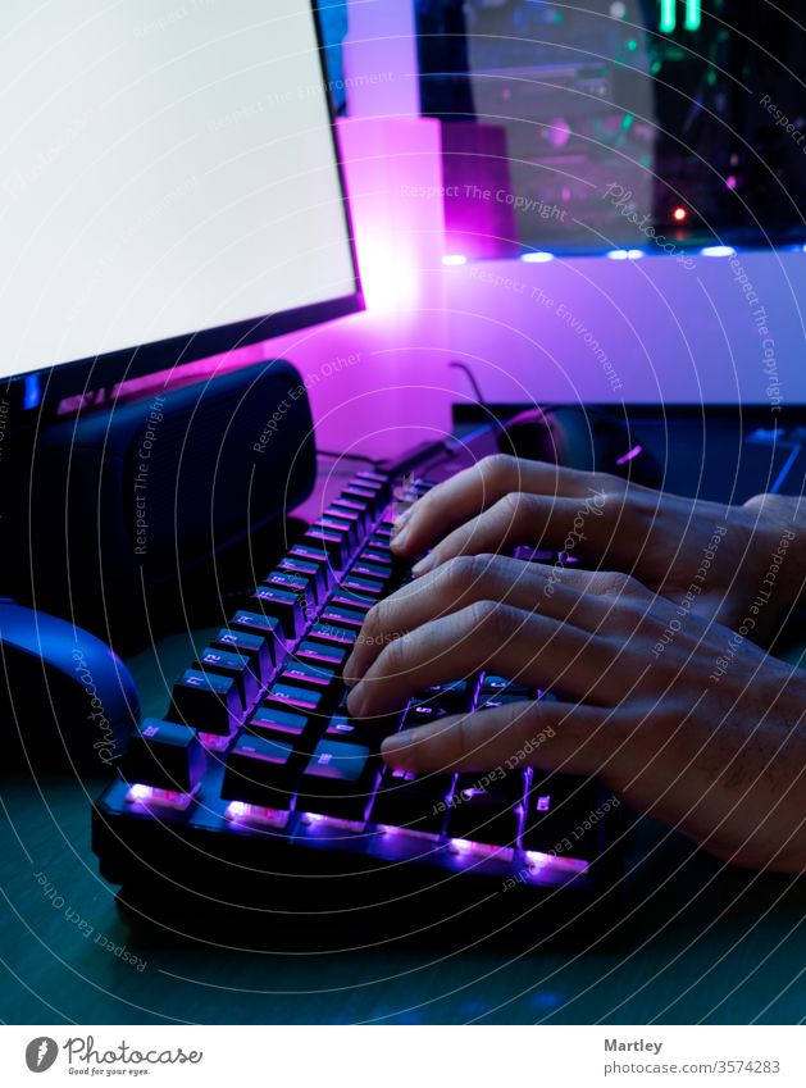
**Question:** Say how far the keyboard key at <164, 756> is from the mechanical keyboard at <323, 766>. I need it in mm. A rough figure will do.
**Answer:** About 38 mm

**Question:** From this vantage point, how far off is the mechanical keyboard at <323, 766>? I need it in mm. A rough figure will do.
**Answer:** About 363 mm

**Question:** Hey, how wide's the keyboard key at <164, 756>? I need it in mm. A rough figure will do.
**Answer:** About 19 mm

